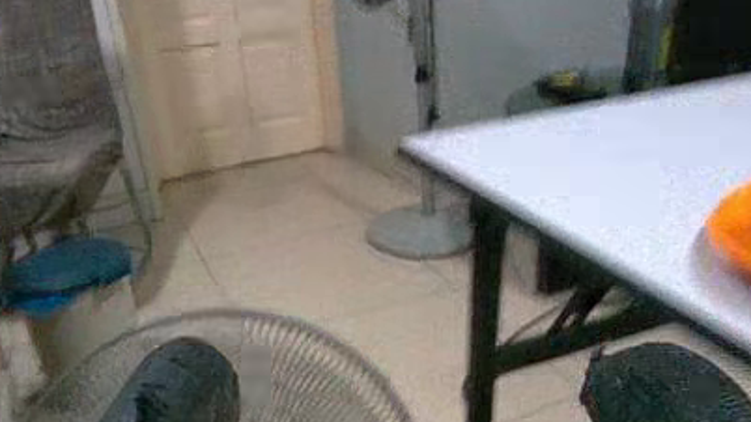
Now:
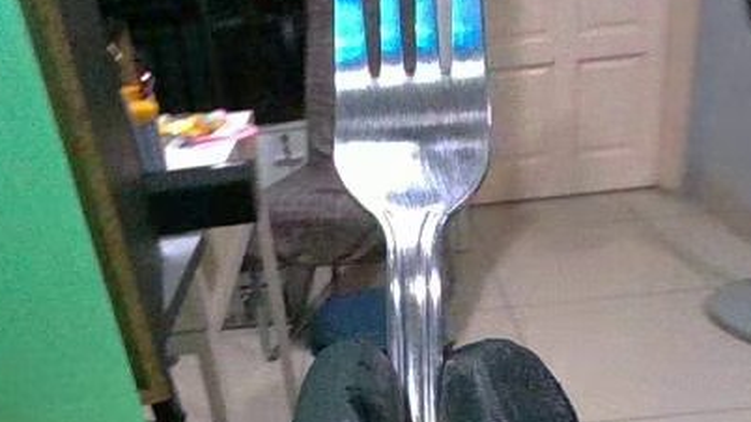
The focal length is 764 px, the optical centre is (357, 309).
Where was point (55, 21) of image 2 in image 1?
out of view
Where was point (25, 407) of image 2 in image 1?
out of view
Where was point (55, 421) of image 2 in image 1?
out of view
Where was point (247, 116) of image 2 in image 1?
out of view
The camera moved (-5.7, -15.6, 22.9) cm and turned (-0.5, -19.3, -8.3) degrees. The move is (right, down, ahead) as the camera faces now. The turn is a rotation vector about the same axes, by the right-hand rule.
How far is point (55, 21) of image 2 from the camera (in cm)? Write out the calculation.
Match in image 1: out of view, so can't triangulate
Estimated depth ≈ 33.4 cm
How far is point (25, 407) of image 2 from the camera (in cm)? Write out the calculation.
Match in image 1: out of view, so can't triangulate
Estimated depth ≈ 38.5 cm
